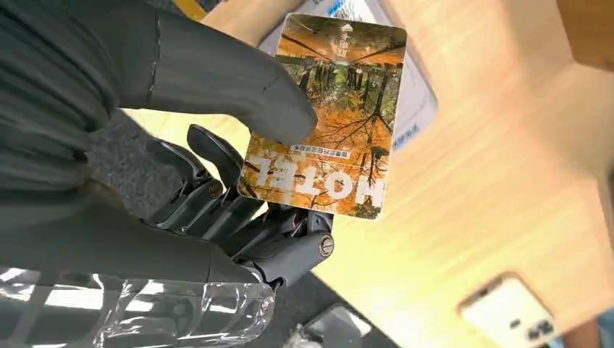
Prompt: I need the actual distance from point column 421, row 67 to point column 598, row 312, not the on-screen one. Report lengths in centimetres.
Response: 52.8

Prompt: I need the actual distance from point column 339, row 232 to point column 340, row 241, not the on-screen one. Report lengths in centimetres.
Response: 1.1

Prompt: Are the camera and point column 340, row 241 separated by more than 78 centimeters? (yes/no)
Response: No

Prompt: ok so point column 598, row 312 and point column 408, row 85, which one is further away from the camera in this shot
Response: point column 598, row 312

